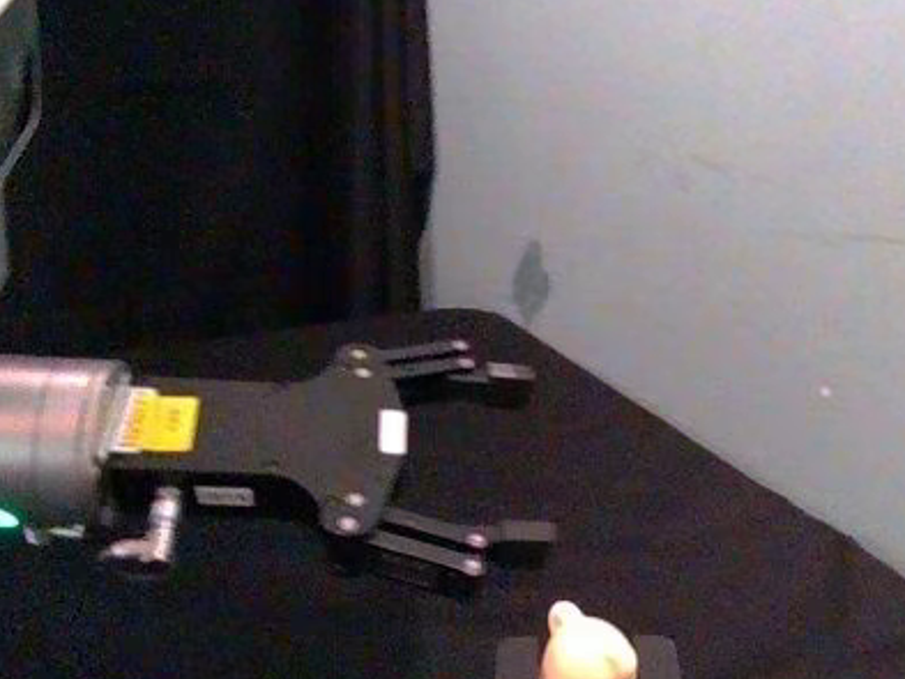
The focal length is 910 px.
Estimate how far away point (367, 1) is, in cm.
84.4
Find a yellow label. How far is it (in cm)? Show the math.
Position in the image: (162, 424)
Edge pixels: (125, 418), (195, 429)
Size in the image = sqrt((195 - 125)^2 + (429 - 418)^2) = 71 px
Physical size: about 2.4 cm
Depth = focal length * physical size / size in the image = 910 * 2.4 / 71 = 30.8 cm
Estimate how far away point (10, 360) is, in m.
0.296
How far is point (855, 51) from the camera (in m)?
0.460
